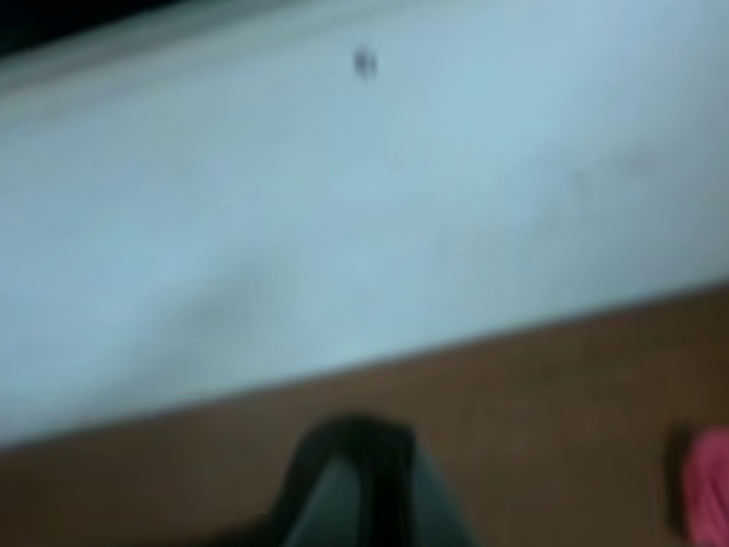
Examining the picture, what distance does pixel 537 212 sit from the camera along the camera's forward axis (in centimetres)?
54.4

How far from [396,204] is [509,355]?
0.695 feet

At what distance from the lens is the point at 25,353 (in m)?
0.623

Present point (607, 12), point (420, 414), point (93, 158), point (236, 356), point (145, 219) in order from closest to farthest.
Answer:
point (607, 12), point (93, 158), point (145, 219), point (420, 414), point (236, 356)

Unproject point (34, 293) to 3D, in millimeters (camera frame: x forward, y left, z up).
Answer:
(569, 308, -19)

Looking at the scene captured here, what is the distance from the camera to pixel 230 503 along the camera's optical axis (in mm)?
589

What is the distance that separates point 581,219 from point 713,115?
13.7cm

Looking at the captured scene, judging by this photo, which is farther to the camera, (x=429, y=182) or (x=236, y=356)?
(x=236, y=356)

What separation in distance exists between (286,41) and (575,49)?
215 mm

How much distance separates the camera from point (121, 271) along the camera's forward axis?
0.558 meters

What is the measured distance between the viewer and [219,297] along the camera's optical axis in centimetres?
58.9

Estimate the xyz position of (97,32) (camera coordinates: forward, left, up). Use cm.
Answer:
(47.7, 21.3, 19.3)

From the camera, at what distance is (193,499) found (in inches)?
23.77

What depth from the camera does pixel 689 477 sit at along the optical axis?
0.470 metres

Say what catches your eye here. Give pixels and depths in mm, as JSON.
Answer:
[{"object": "white wall", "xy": [347, 199], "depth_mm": 520}]

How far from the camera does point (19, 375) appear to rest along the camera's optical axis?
644 millimetres

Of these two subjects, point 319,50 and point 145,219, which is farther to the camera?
point 145,219

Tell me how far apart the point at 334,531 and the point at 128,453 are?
2.212ft
